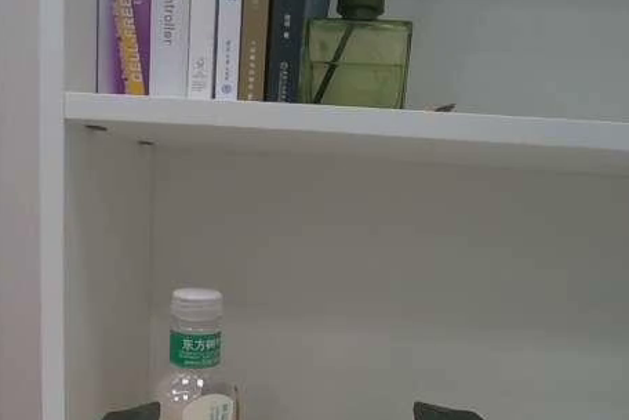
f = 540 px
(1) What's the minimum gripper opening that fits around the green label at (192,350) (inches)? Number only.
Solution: 1.1
